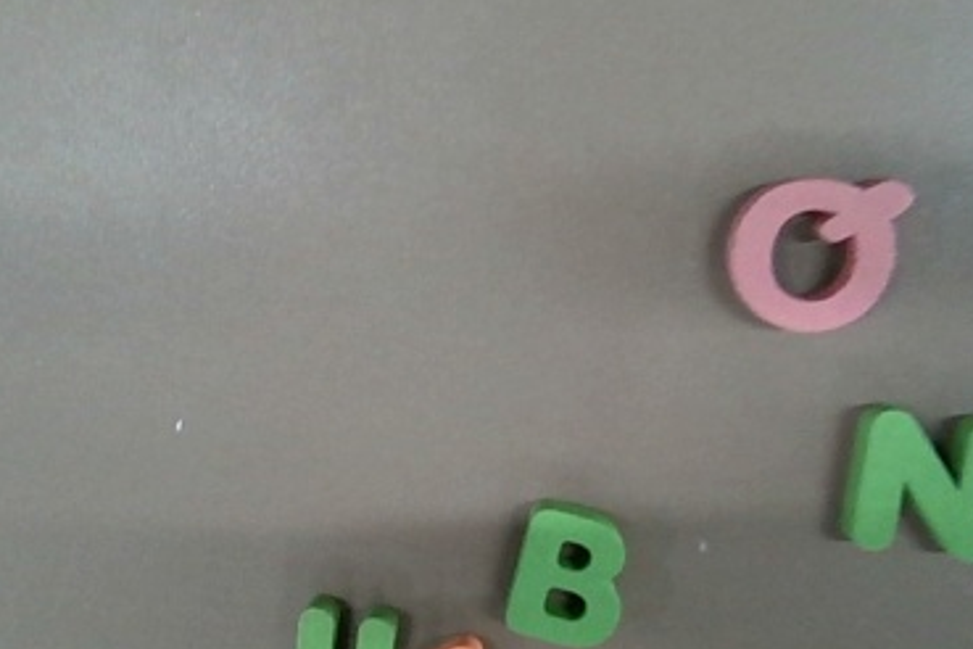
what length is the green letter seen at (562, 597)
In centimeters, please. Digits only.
3.3
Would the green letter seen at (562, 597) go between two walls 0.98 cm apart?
no
